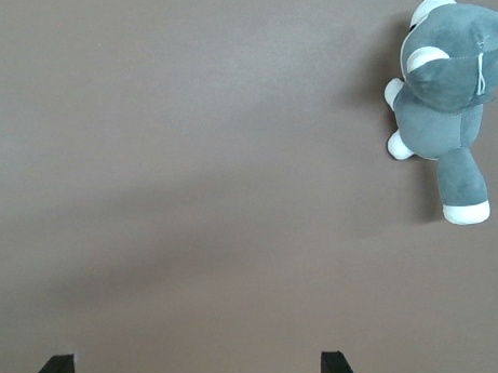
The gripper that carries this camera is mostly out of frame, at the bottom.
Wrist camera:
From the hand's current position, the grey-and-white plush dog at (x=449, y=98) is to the right.
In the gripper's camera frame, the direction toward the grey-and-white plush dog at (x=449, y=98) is up.
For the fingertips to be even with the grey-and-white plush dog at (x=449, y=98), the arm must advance 31 cm.
